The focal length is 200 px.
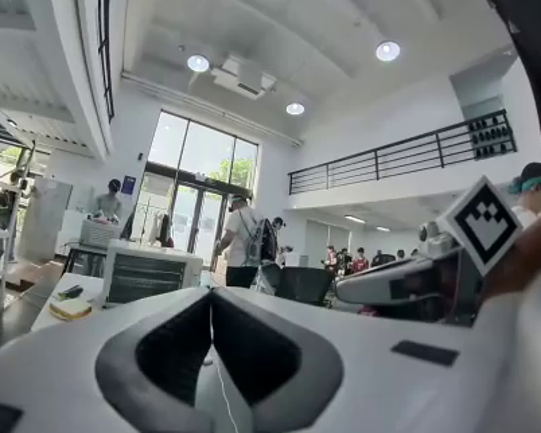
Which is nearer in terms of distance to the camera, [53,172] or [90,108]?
[90,108]

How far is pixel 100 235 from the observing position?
167.9 centimetres

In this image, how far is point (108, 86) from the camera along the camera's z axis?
2.664 metres

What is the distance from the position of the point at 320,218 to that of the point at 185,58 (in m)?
7.047

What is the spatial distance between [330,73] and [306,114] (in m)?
1.901

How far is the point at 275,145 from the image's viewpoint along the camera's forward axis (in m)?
6.997

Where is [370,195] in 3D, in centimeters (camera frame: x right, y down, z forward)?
(251.1, -45.9, 509.8)

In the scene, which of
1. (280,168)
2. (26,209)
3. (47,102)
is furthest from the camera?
(280,168)

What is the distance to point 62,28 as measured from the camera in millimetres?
584

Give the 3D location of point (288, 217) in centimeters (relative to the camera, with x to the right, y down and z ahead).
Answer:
(62.2, 2.7, 713.6)

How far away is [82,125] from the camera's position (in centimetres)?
200.0

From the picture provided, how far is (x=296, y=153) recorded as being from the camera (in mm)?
7321

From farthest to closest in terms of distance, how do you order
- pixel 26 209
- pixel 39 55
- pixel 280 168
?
1. pixel 280 168
2. pixel 26 209
3. pixel 39 55

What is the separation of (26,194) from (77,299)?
15.899ft

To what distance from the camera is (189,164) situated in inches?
209.65

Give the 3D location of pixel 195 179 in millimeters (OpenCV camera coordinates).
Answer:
(-2109, -1045, 5444)

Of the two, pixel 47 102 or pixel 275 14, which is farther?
pixel 275 14

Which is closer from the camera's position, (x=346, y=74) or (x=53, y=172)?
(x=53, y=172)

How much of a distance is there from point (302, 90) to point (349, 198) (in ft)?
12.209

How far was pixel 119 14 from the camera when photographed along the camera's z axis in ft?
6.073

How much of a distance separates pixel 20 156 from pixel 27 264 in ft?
9.762

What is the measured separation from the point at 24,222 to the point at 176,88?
5.388 meters

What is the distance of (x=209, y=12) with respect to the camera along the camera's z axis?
10.386ft
